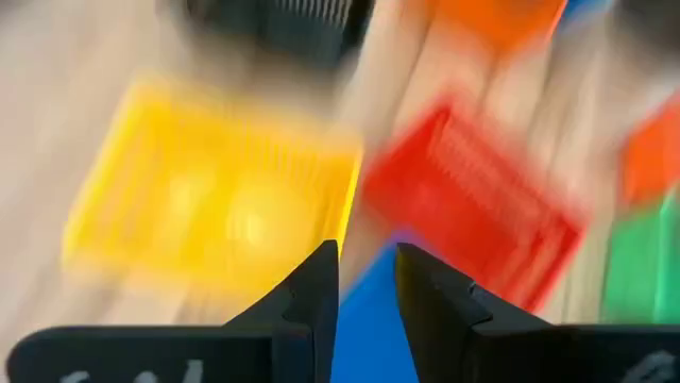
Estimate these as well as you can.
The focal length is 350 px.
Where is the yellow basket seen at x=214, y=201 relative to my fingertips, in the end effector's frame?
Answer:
4.0in left, then 1.5in down, then 5.3in forward
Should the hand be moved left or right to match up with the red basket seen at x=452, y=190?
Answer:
right
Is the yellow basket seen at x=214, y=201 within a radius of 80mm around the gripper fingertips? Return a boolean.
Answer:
false
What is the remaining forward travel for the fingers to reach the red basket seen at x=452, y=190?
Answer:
7.3in
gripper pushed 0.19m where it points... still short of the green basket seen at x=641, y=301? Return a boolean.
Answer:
false
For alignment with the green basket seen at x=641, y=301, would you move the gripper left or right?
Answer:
right
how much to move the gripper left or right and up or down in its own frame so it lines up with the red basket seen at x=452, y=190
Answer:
3.4in right, then 1.9in down
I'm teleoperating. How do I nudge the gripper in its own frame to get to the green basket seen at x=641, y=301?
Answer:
9.1in right, then 4.8in down, then 5.2in forward
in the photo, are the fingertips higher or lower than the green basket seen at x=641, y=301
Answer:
higher
